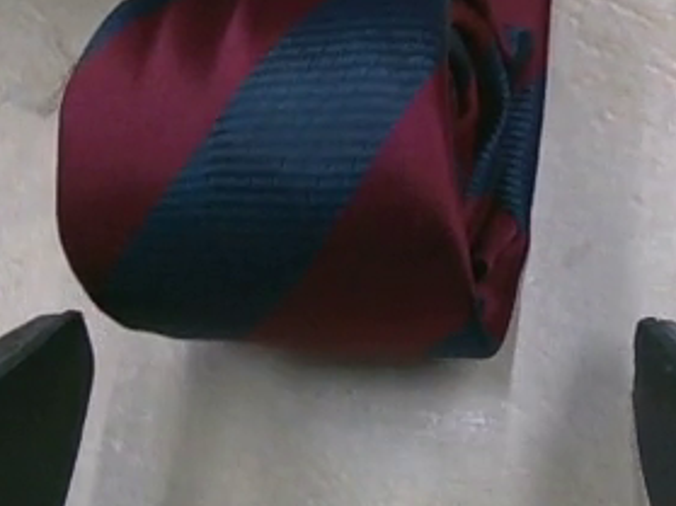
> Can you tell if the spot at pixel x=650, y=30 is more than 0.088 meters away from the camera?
yes
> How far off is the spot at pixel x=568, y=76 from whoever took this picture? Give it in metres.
0.173 meters
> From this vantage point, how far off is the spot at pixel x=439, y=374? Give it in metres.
0.167 meters
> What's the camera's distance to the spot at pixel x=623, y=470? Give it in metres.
0.159 meters
